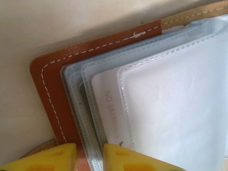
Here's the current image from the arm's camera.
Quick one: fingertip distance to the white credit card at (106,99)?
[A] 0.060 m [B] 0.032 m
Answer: B
